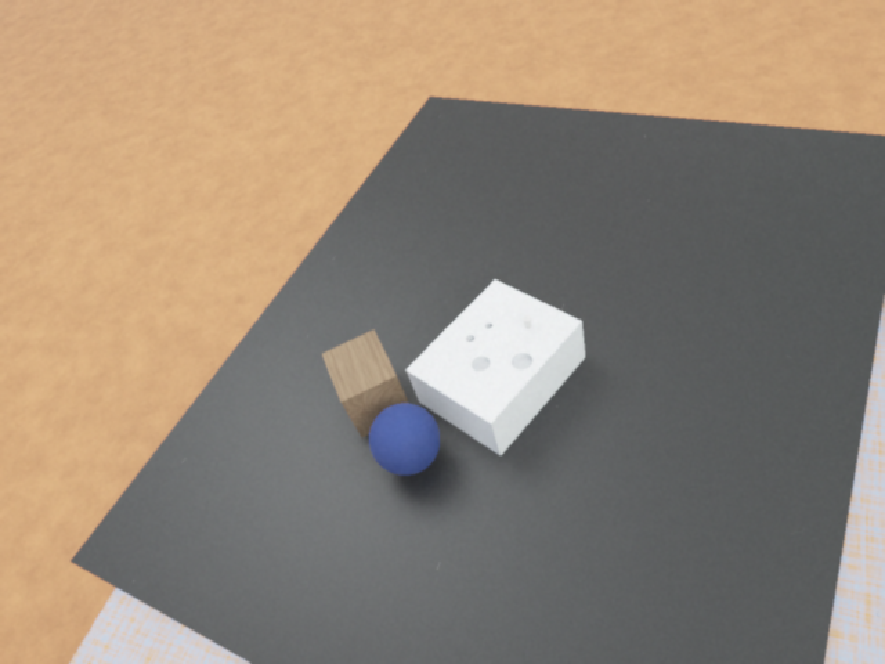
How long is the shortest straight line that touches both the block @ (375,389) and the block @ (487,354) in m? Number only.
0.007
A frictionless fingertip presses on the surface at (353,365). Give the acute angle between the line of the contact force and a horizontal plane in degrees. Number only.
90
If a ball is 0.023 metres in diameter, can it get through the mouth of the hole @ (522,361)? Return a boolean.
False
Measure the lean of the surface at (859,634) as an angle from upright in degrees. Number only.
90
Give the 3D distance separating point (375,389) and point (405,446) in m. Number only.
0.046
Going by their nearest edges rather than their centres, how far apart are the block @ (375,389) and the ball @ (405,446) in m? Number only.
0.009
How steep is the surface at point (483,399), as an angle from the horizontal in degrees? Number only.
0
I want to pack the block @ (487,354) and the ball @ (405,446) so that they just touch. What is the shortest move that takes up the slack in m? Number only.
0.011
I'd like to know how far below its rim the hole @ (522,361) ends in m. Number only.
0.006
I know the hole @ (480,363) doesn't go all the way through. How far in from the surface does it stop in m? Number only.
0.006
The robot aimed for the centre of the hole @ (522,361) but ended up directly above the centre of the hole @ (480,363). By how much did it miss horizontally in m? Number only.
0.025
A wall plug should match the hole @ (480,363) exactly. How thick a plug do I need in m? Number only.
0.012
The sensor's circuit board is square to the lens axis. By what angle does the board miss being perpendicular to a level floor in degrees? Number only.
48
